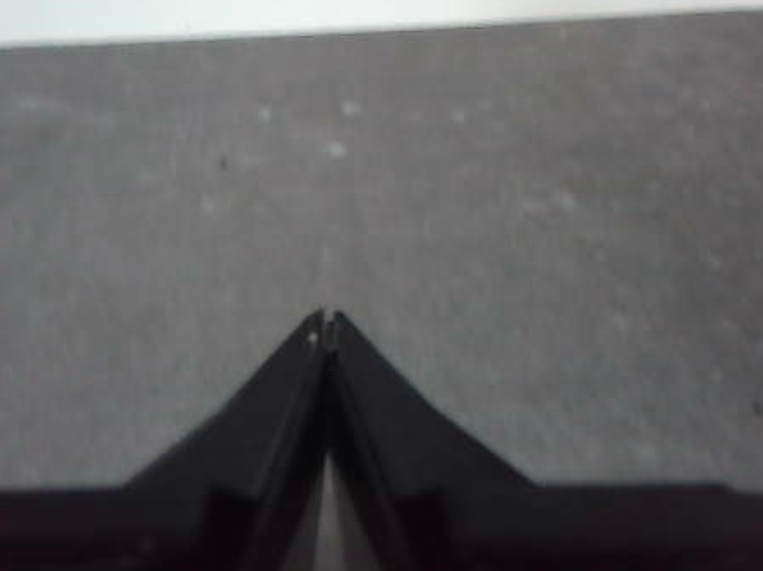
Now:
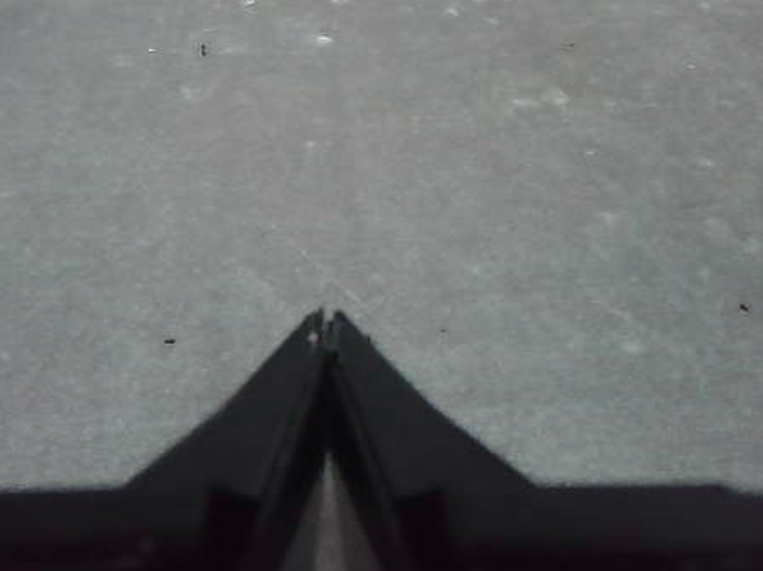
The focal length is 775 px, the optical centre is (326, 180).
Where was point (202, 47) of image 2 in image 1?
[222, 160]
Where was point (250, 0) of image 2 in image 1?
[267, 114]
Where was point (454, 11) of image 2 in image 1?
[462, 118]
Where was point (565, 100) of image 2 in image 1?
[572, 201]
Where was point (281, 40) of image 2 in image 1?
[296, 151]
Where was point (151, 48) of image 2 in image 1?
[173, 163]
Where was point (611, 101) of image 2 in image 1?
[617, 203]
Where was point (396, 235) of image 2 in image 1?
[411, 343]
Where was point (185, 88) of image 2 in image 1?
[206, 201]
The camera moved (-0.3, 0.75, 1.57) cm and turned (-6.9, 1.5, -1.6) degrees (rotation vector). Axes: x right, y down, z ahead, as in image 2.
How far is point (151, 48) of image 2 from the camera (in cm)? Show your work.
Same point in image 1: (173, 163)
Lens distortion: small
With the camera's turn undone = (173, 163) rotated by (6.9, -1.5, 1.6) degrees = (152, 64)
Parallax in y = 64 - 48 = 16 px
Pixels from centre = 64 - 180 = -116 px
Depth = (focal length * move down - pixels from centre * move ahead) / parallax = (775 * 0.75 - (-116) * 1.57) / 16 = (581.25 - (-182.12)) / 16 = 763.37 / 16 = 47.7 cm
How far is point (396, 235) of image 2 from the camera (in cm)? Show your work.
Same point in image 1: (411, 343)
Lens distortion: small
With the camera's turn undone = (411, 343) rotated by (6.9, -1.5, 1.6) degrees = (386, 249)
Parallax in y = 249 - 235 = 14 px
Pixels from centre = 249 - 180 = 69 px
Depth = (focal length * move down - pixels from centre * move ahead) / parallax = (775 * 0.75 - 69 * 1.57) / 14 = (581.25 - 108.33) / 14 = 472.92 / 14 = 33.8 cm
